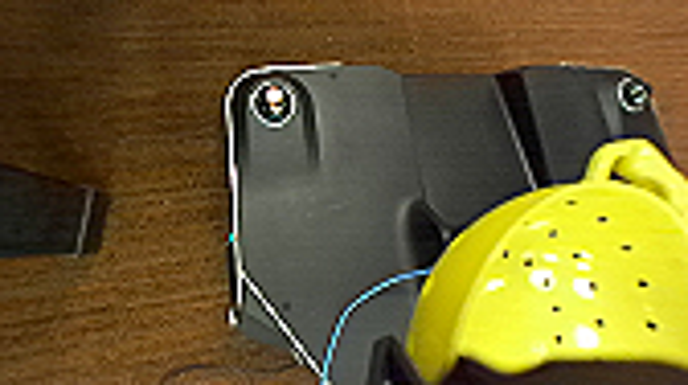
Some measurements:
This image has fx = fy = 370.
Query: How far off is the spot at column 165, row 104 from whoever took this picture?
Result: 0.695 metres
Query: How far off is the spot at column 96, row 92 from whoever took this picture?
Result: 0.683 metres
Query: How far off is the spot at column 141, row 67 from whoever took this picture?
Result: 0.705 metres
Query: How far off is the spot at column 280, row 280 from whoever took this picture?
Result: 0.407 metres
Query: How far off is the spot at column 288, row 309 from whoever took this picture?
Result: 0.399 metres
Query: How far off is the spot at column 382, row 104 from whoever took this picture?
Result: 0.493 metres
